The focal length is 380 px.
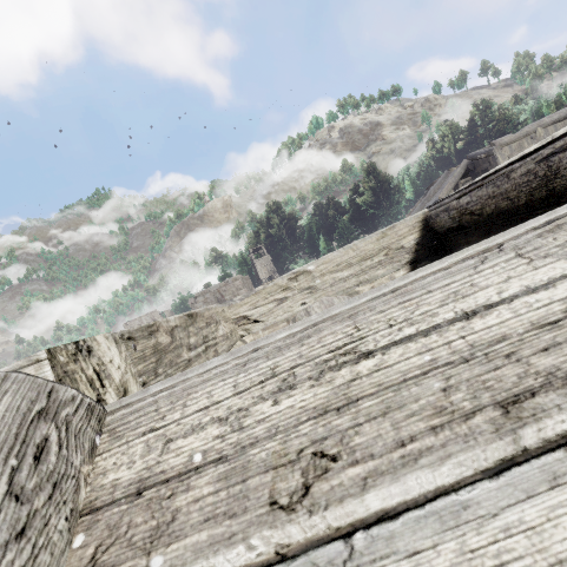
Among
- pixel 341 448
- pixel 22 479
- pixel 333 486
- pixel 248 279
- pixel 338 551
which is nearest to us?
pixel 338 551

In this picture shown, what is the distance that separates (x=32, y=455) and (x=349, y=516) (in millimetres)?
720

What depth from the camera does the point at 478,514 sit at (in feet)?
1.75

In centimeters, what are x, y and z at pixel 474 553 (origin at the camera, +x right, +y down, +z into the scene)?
(28, 39, 49)

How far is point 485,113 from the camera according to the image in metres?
66.0

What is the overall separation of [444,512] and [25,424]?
94 centimetres

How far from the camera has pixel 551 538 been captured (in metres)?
0.47

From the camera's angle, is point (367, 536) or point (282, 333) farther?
point (282, 333)

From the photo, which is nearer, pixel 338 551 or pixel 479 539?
pixel 479 539

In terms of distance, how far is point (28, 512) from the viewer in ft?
2.51

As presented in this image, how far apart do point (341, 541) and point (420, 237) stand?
3253mm

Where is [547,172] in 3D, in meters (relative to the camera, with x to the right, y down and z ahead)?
(1.27, -0.52, 1.77)

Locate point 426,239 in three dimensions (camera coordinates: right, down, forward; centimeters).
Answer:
(134, -39, 349)

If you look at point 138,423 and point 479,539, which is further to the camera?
point 138,423

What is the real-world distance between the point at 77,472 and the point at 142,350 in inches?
31.4

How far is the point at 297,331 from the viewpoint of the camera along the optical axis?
109cm

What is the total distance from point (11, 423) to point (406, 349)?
938 mm

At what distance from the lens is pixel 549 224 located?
1.03 metres

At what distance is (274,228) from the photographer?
256 feet

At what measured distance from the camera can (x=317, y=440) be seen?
76cm

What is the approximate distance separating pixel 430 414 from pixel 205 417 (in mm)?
554

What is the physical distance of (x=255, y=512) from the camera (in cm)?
69

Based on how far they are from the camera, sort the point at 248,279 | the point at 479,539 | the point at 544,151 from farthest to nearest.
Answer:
1. the point at 248,279
2. the point at 544,151
3. the point at 479,539
